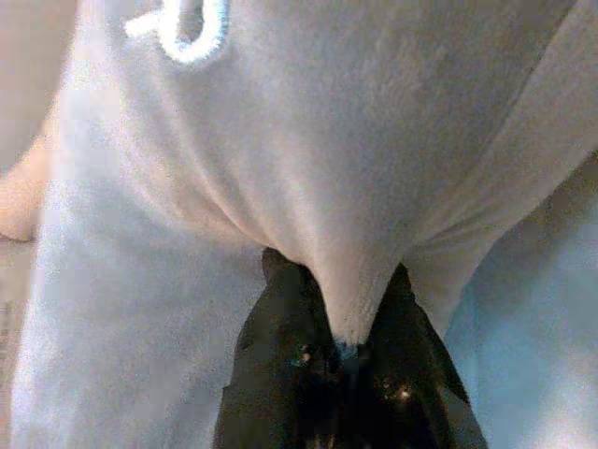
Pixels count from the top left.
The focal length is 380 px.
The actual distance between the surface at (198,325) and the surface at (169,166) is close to 4.9 cm.
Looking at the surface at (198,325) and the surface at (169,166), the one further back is the surface at (198,325).
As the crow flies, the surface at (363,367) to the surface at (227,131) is 4.5 cm.
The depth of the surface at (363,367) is 6.2 cm.
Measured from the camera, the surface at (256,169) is 6.4 cm away.
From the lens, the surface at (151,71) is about 6.7 cm away.
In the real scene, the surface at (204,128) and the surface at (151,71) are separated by 1.5 cm, point to point.
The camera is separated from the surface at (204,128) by 6.6 cm.
